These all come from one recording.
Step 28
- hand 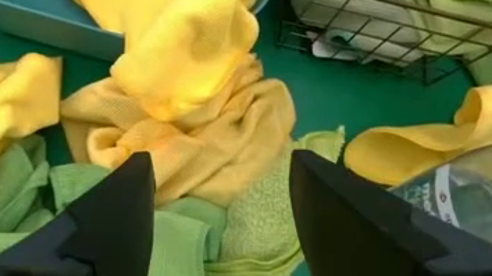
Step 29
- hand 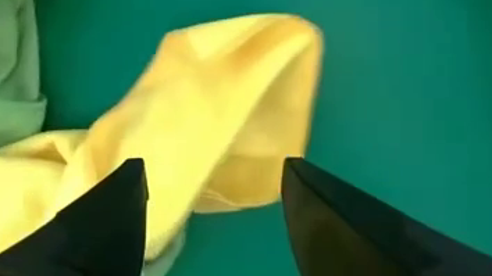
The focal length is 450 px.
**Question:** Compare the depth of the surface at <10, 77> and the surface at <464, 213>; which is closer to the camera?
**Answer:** The surface at <10, 77>.

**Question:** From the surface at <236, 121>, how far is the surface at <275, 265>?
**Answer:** 13.2 cm

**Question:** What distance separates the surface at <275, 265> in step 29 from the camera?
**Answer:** 30.4 cm from the camera.

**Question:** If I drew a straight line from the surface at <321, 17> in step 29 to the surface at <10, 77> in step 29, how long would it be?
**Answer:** They're about 18.6 cm apart.

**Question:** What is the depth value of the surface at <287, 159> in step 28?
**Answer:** Its depth is about 36.7 cm.

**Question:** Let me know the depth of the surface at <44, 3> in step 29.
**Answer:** It's 26.1 cm away.

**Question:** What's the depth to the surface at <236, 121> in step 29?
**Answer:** Depth: 21.0 cm.

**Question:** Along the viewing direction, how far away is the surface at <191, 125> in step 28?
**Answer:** It's roughly 34.6 cm from the lens.

